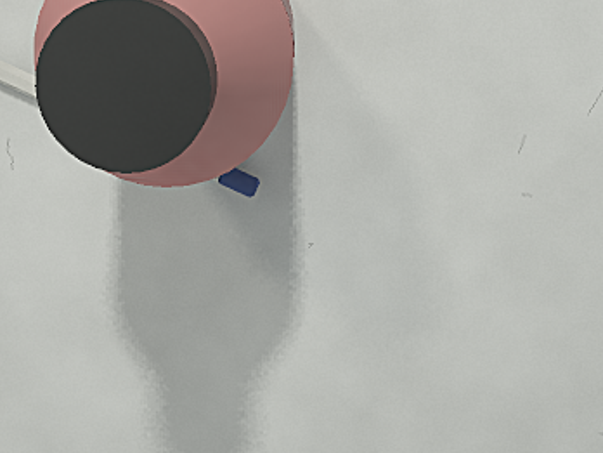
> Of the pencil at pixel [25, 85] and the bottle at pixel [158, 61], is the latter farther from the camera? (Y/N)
N
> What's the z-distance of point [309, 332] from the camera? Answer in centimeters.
roughly 32.7 centimeters
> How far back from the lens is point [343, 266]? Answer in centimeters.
roughly 32.0 centimeters
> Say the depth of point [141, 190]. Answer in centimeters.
roughly 31.1 centimeters
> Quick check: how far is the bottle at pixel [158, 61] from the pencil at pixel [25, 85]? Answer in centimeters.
roughly 16.4 centimeters
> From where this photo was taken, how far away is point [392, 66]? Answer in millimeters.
roughly 300 millimeters
